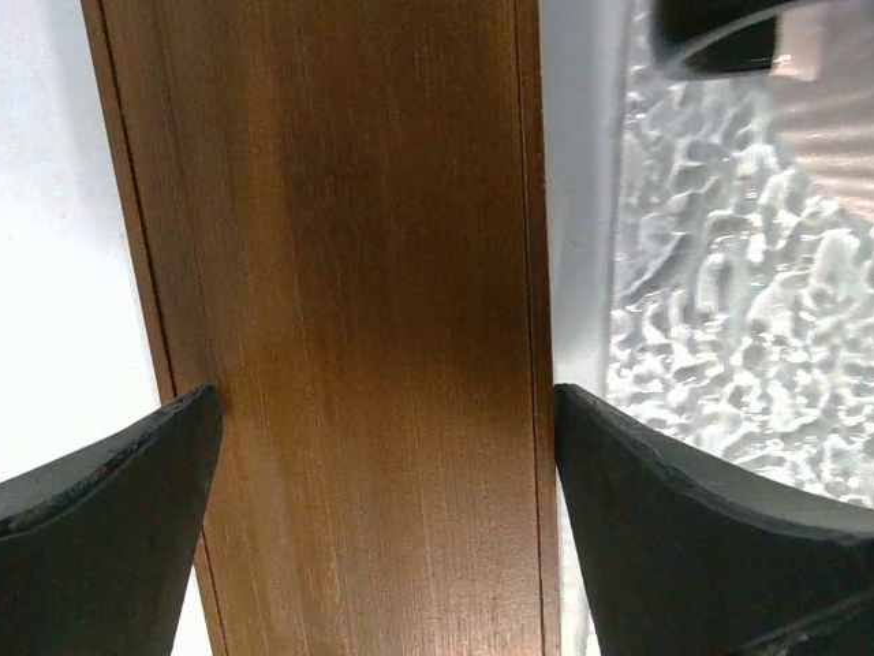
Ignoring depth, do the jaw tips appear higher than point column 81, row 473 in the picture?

Yes.

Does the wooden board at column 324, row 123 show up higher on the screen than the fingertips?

Yes.

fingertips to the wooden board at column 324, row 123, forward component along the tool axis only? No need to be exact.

4 centimeters more.

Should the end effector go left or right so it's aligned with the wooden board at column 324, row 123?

For the wooden board at column 324, row 123, it's left.

